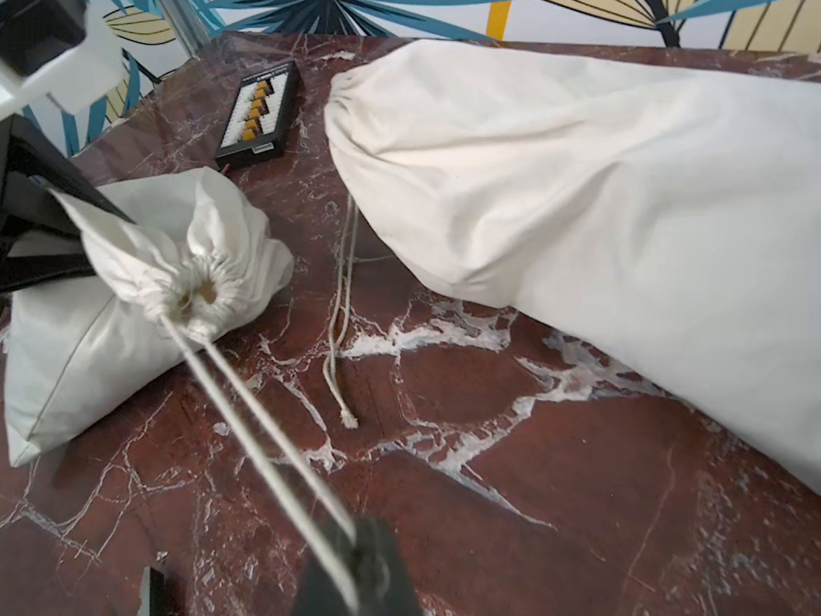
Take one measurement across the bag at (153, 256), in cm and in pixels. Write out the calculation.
Physical size ~ 15.8 cm
Opposite edges: (8, 351), (244, 197)
Size in pixels = sqrt((244 - 8)**2 + (351 - 197)**2) = 282 px
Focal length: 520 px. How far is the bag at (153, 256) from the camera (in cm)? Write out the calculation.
Distance from the camera = focal length * physical size / size in pixels = 520 * 15.8 / 282 = 29.1 cm
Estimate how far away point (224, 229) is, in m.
0.277
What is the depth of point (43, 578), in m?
0.293
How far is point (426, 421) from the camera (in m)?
0.272
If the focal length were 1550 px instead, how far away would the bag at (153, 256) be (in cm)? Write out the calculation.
Distance from the camera = focal length * physical size / size in pixels = 1550 * 15.8 / 282 = 86.8 cm
